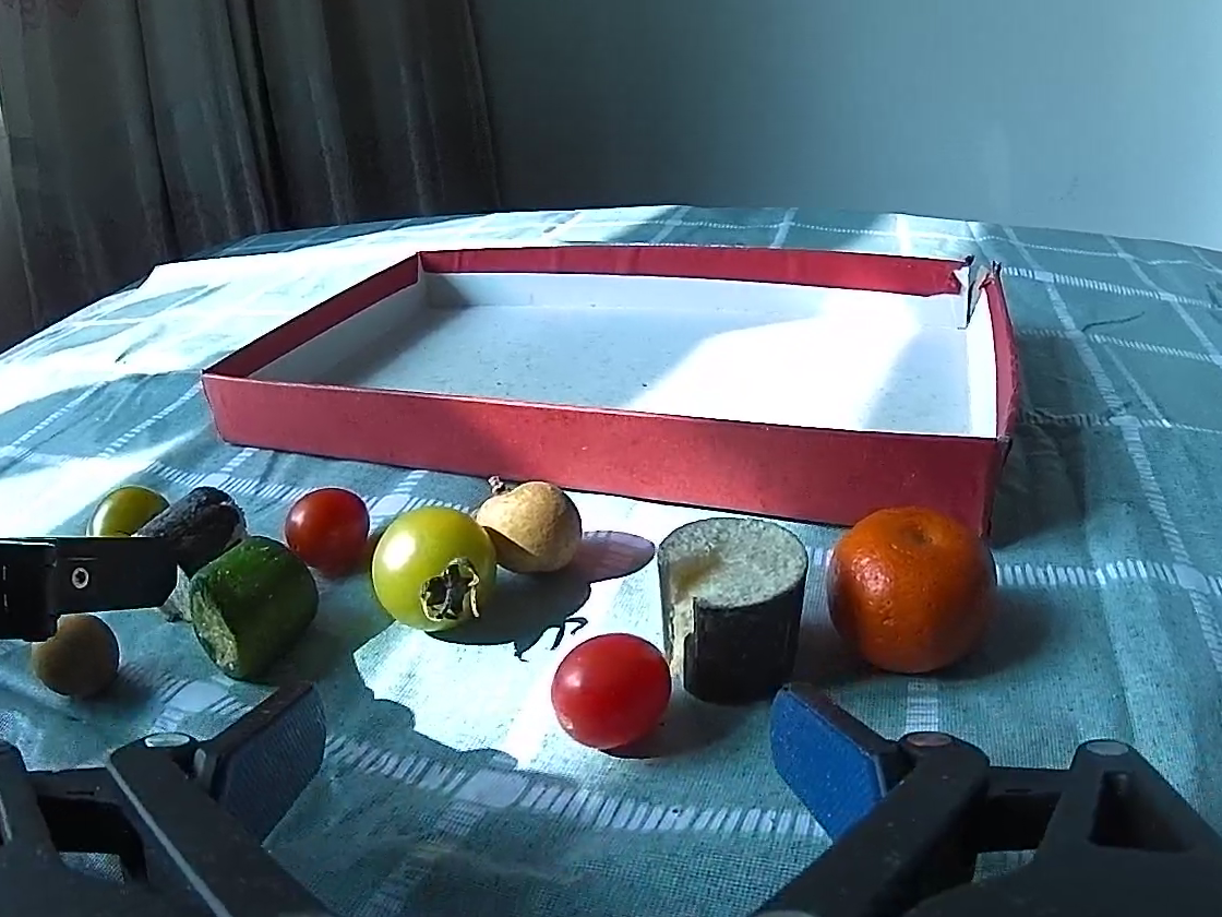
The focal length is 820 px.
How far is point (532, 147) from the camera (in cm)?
133.0
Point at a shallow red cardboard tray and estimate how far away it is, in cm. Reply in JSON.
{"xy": [741, 463], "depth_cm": 24.2}
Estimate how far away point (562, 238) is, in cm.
60.5
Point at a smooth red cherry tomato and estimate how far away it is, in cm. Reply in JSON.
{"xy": [613, 685], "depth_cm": 17.3}
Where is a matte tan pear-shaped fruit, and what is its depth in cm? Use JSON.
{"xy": [529, 522], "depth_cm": 22.7}
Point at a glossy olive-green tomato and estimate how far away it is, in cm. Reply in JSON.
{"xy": [432, 571], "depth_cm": 21.0}
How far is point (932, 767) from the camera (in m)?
0.082
